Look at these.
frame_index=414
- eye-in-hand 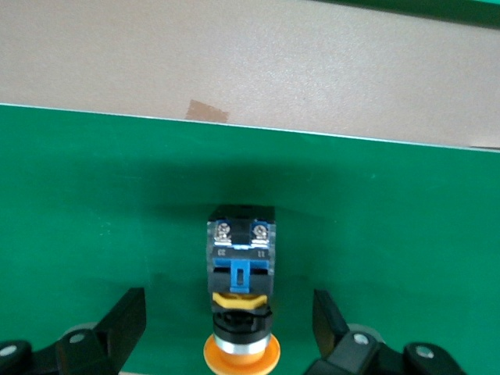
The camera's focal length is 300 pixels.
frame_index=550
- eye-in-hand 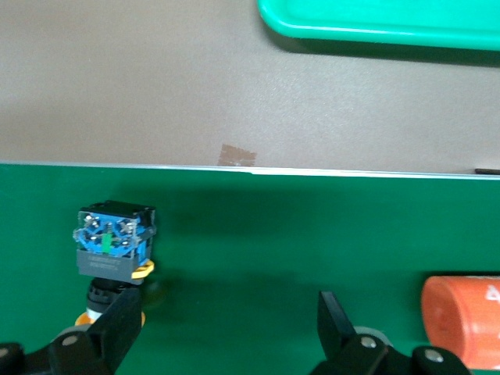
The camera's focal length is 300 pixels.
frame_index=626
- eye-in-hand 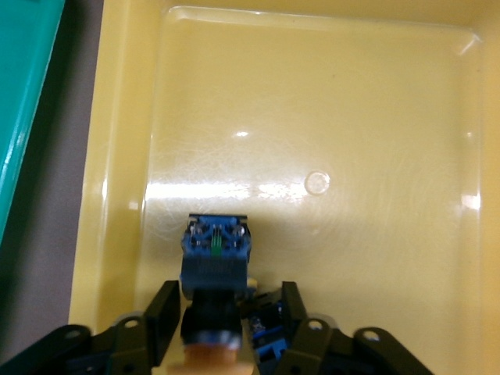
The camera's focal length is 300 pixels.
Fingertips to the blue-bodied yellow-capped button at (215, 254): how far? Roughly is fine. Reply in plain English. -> Around 3 cm to the blue-bodied yellow-capped button at (215, 254).
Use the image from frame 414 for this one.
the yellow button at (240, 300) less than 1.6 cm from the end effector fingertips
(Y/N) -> N
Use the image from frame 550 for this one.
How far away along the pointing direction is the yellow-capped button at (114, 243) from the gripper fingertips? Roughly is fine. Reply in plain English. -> The yellow-capped button at (114, 243): 1 cm.
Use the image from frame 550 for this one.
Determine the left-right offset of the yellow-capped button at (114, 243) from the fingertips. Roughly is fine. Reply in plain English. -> It's 7 cm left.
